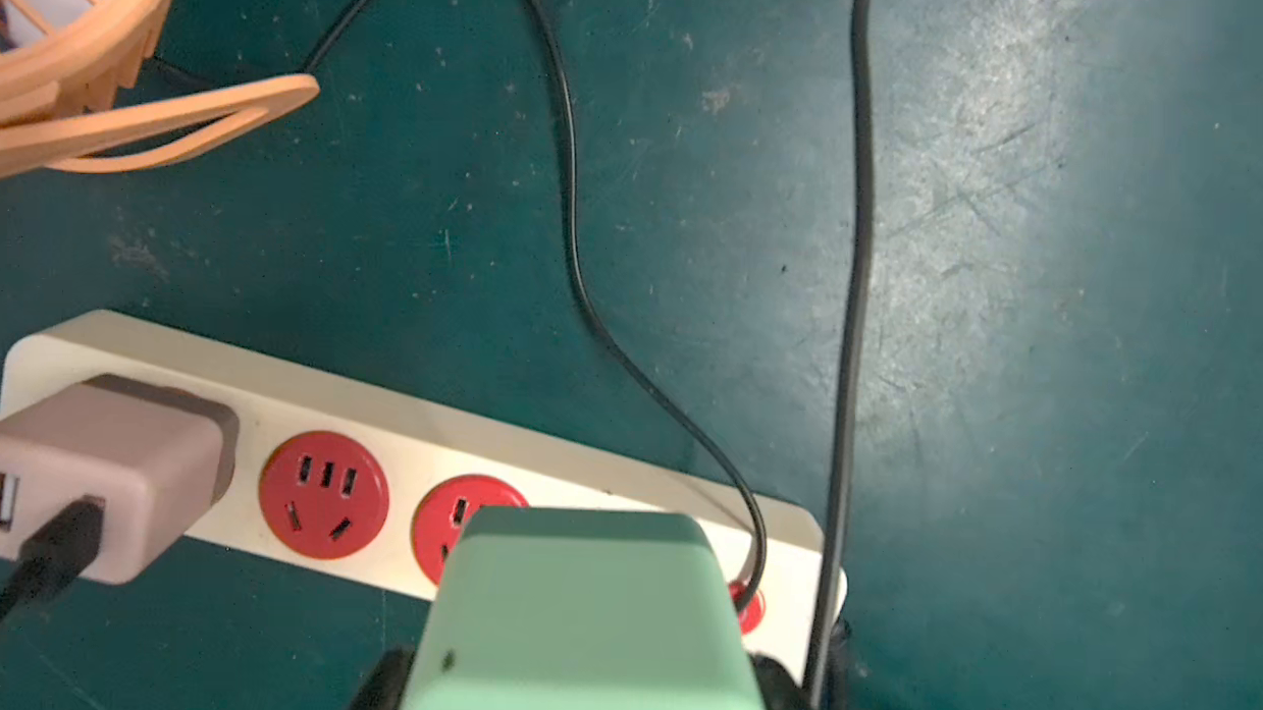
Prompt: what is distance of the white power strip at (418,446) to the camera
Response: 0.191 m

